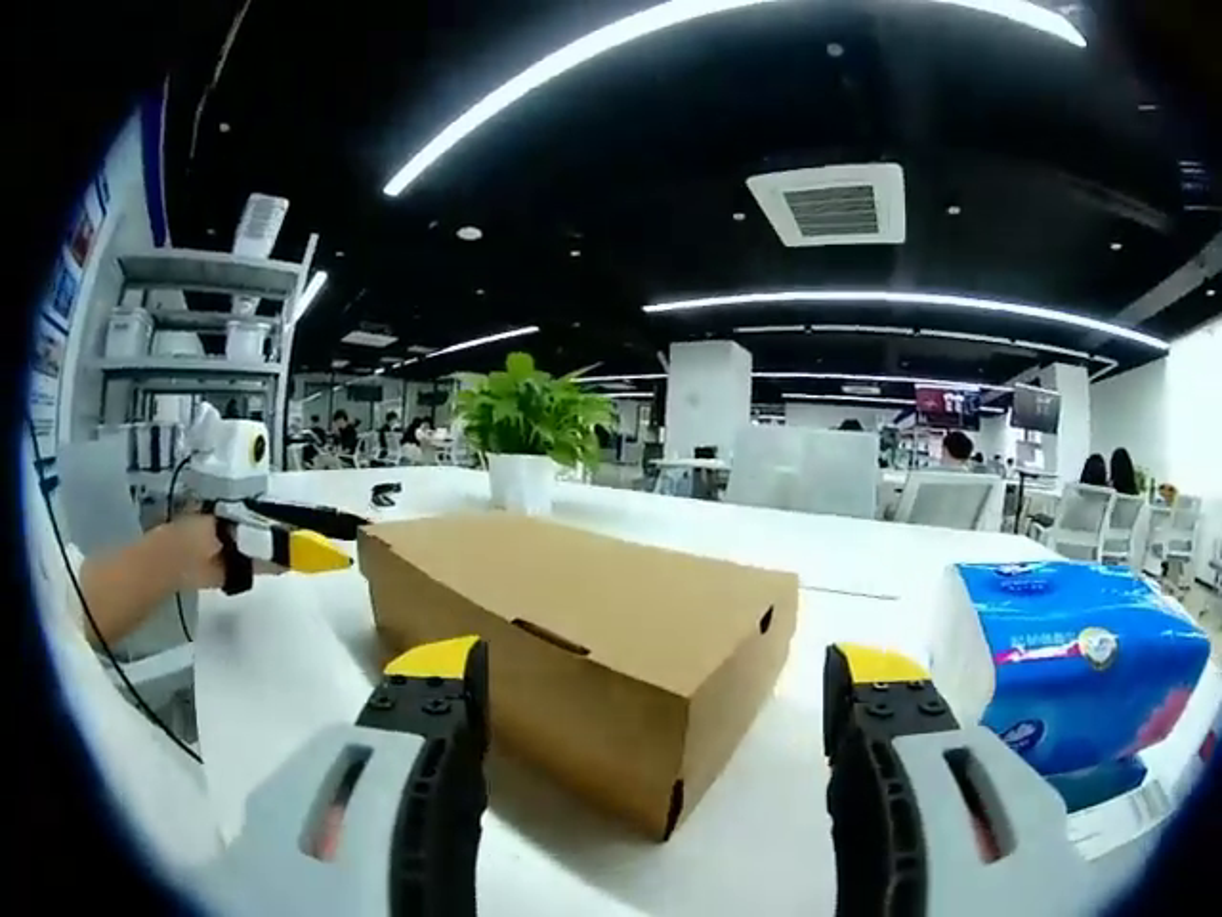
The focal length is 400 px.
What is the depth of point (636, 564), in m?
0.246
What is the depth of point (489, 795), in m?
0.133
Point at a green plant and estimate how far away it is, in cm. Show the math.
Location: (524, 409)
Edges: (526, 453), (540, 372)
Span in the image = sqrt((540 - 526)^2 + (453 - 372)^2) = 82 px
True span: about 16.6 cm
Distance from the camera = focal length * true span / span in the image = 400 * 16.6 / 82 = 81.0 cm
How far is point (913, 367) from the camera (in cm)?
471.0
